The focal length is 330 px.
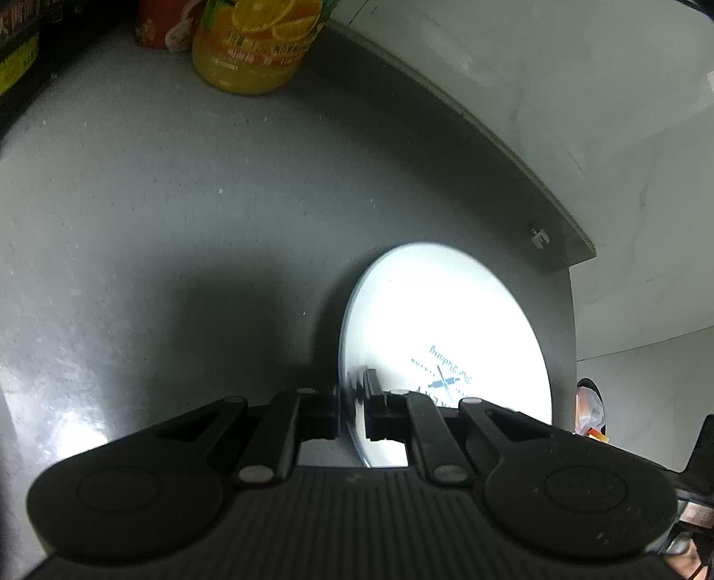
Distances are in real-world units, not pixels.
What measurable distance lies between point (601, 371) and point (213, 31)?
1027 mm

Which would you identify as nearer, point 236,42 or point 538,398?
point 236,42

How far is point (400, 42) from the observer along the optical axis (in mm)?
203

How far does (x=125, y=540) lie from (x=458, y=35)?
0.308 m

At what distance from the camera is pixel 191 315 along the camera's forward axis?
0.141 m

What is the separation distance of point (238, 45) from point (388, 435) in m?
0.212

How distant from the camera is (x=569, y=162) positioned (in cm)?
26.4

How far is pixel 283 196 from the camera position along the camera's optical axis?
0.185m

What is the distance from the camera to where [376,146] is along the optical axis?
0.789ft

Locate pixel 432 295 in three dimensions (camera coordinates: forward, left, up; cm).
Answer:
(19.8, -4.9, 0.2)

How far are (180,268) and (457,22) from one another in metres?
0.252

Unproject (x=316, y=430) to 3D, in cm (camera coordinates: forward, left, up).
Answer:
(10.4, 1.2, -4.3)

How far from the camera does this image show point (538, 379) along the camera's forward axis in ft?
0.675

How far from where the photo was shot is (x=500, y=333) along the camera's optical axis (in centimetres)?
20.9

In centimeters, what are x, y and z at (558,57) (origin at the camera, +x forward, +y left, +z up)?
(17.2, -16.4, 19.2)

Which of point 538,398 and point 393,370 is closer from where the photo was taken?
point 393,370

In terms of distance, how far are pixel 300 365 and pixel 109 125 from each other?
0.178 m

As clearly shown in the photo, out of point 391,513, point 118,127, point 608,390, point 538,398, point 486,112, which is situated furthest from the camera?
point 608,390

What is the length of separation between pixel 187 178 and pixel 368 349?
0.134 m

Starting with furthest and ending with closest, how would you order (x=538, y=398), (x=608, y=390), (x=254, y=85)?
(x=608, y=390) > (x=538, y=398) > (x=254, y=85)

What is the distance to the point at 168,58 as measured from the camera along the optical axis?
0.163m

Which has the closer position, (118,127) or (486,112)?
(118,127)

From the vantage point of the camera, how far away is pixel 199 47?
14.9 centimetres
